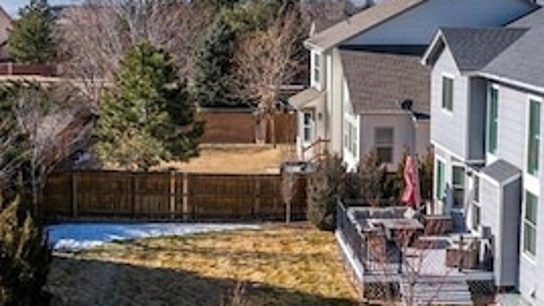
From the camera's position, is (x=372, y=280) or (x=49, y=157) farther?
(x=49, y=157)

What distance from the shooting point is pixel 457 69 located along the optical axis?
75.1 ft

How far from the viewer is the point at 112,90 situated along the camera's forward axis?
3599 cm

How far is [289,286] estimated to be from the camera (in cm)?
2138

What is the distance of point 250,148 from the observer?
4386 cm

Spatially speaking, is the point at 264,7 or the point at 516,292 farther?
the point at 264,7

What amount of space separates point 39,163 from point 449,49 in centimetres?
1265

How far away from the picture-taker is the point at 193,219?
28.4 m

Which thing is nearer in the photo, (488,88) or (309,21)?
(488,88)

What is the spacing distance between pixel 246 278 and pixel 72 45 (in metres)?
37.2

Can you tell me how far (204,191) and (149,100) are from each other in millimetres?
4777

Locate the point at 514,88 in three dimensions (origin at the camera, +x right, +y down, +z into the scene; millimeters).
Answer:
(5695, -1526, 20518)

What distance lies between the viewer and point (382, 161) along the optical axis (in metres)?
29.4

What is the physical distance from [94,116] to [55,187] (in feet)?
33.2

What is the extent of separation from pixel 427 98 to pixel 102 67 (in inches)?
908

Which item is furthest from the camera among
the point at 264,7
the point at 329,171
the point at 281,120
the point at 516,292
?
the point at 264,7

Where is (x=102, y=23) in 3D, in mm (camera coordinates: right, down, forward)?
(-10124, -7779, 53271)

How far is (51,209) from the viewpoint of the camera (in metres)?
28.4

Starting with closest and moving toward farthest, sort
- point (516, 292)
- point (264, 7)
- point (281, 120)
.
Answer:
point (516, 292)
point (281, 120)
point (264, 7)

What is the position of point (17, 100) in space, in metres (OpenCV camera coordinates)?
(-8.39, -1.74, 29.50)

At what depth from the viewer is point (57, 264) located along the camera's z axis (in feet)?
76.1

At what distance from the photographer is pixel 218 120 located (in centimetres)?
4639

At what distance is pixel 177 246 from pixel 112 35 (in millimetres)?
26226
